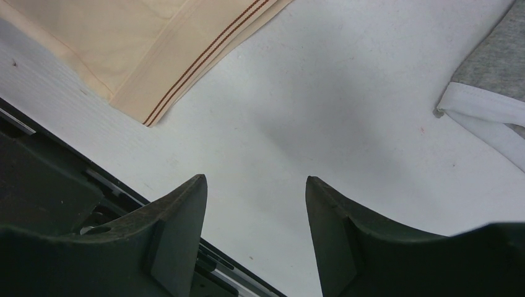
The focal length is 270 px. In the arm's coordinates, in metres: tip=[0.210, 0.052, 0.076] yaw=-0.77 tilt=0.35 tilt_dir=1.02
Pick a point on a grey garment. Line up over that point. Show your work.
Grey garment: at (491, 70)
Where the gripper would land: (263, 125)
Gap right in the picture: about 0.147 m
Gap up in the picture: about 0.049 m
Picture right, in the arm's axes = (cos(yaw), sin(yaw)) = (cos(-0.77), sin(-0.77)) = (0.718, -0.696)
Picture up, in the arm's axes = (-sin(yaw), cos(yaw)) = (0.696, 0.718)
Move = gap right * picture right + gap up * picture up = 0.147 * (0.718, -0.696) + 0.049 * (0.696, 0.718) = (0.140, -0.067) m
Goal = tip + move = (0.210, 0.052) + (0.140, -0.067) = (0.350, -0.015) m
Length of the move = sqrt(0.140^2 + (-0.067)^2) = 0.155 m
Already lined up (within 0.02 m)? 0.155 >= 0.02, so no
